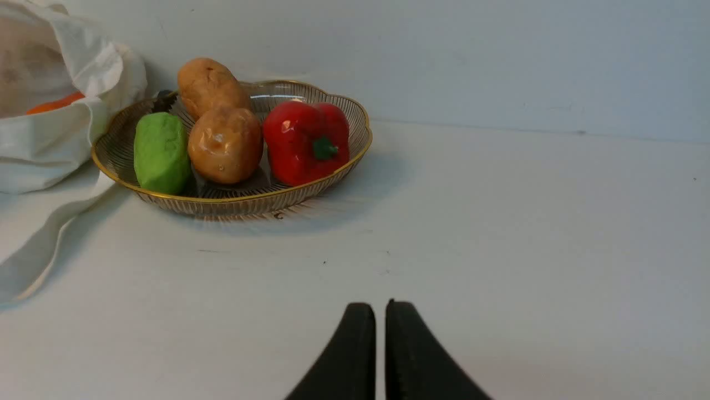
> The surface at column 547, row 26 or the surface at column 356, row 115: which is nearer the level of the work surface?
Of the surface at column 547, row 26 and the surface at column 356, row 115, the surface at column 356, row 115 is lower.
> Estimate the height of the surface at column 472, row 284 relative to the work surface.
Relative to the work surface, the height of the surface at column 472, row 284 is 0 mm.
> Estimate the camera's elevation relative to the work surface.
The camera is 252 mm above the work surface.
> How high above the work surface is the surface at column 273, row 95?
Measured up from the work surface, the surface at column 273, row 95 is at 28 mm.
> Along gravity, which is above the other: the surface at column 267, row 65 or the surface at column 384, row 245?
Of the surface at column 267, row 65 and the surface at column 384, row 245, the surface at column 267, row 65 is higher.
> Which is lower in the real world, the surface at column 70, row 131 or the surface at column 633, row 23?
The one that's lower is the surface at column 70, row 131.
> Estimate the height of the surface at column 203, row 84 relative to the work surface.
The surface at column 203, row 84 is 63 mm above the work surface.
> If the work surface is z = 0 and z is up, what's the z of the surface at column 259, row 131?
Measured up from the work surface, the surface at column 259, row 131 is at 51 mm.
